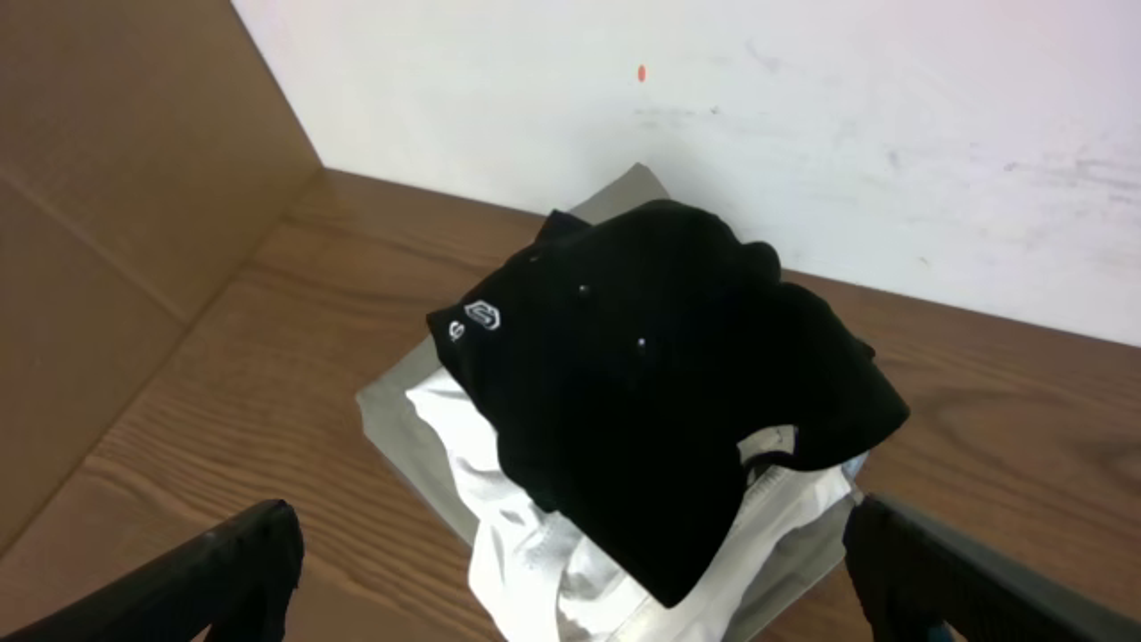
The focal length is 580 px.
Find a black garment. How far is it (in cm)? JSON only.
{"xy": [632, 348], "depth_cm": 31.4}
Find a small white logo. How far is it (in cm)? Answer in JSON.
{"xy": [482, 311], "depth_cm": 34.4}
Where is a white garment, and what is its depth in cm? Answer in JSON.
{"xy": [560, 596], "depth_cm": 28.7}
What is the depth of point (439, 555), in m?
0.398
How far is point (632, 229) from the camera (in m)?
0.355
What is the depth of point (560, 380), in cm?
31.4
